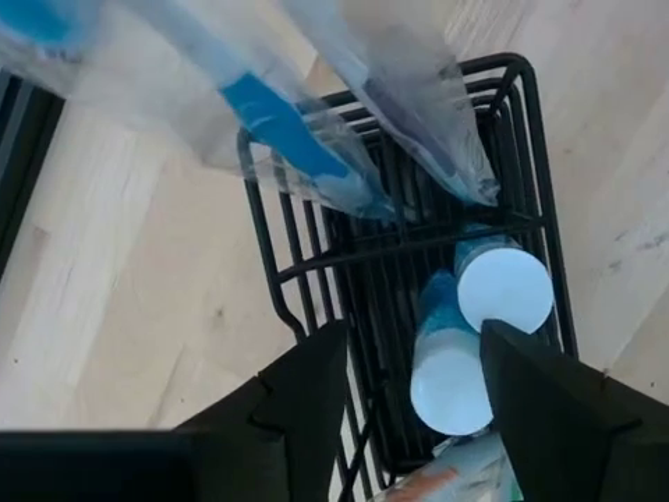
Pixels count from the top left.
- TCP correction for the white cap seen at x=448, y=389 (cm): right by 1.0, down by 1.6
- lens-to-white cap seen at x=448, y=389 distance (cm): 11.5
